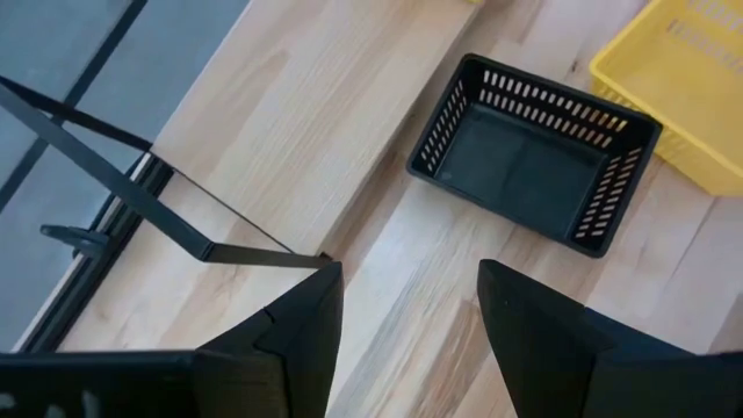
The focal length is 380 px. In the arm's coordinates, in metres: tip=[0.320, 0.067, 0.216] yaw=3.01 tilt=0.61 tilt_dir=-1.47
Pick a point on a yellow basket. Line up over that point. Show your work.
Yellow basket: pixel (666, 70)
Spot straight below the gripper: (430, 297)
Error right in the picture ≈ 0.213 m
Error up in the picture ≈ 0.191 m
Picture right, in the arm's axes = (cos(yaw), sin(yaw)) = (cos(3.01), sin(3.01)) = (-0.991, 0.131)
Picture up, in the arm's axes = (-sin(yaw), cos(yaw)) = (-0.131, -0.991)
Move = error right · picture right + error up · picture up = 0.213 · (-0.991, 0.131) + 0.191 · (-0.131, -0.991) = (-0.236, -0.161) m
Target = tip + move = (0.320, 0.067) + (-0.236, -0.161) = (0.084, -0.094) m
Length of the move = √((-0.236)² + (-0.161)²) = 0.286 m
Lined up before the move (within 0.02 m)? 0.286 ≥ 0.02, so no
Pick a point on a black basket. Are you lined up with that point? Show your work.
Black basket: pixel (529, 146)
Spot straight below the gripper: (430, 297)
Error right in the picture ≈ 0.094 m
Error up in the picture ≈ 0.130 m
Picture right, in the arm's axes = (cos(yaw), sin(yaw)) = (cos(3.01), sin(3.01)) = (-0.991, 0.131)
Picture up, in the arm's axes = (-sin(yaw), cos(yaw)) = (-0.131, -0.991)
Move = error right · picture right + error up · picture up = 0.094 · (-0.991, 0.131) + 0.130 · (-0.131, -0.991) = (-0.110, -0.117) m
Target = tip + move = (0.320, 0.067) + (-0.110, -0.117) = (0.210, -0.050) m
Length of the move = √((-0.110)² + (-0.117)²) = 0.161 m
Lined up (within 0.02 m)? 0.161 ≥ 0.02, so no
